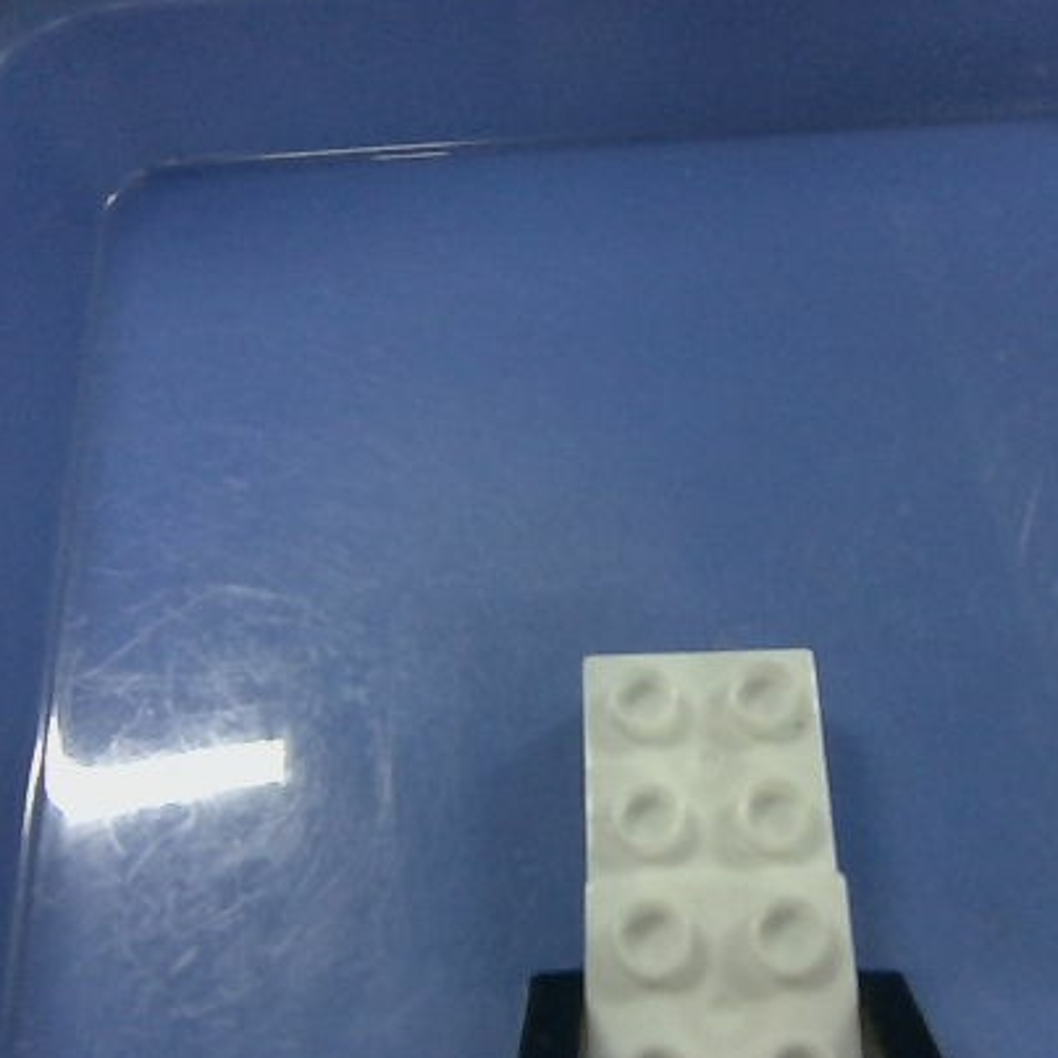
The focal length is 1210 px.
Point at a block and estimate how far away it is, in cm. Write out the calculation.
Pixel: (723, 1035)
Opposite edges: (587, 911), (847, 904)
Size in the image = √((847 - 587)² + (911 - 904)²) = 260 px
True size ≈ 3.2 cm
Depth = focal length × true size / size in the image = 1210 × 3.2 / 260 = 14.9 cm
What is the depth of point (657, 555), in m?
0.196
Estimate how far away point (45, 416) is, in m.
0.203
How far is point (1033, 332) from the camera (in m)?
0.216
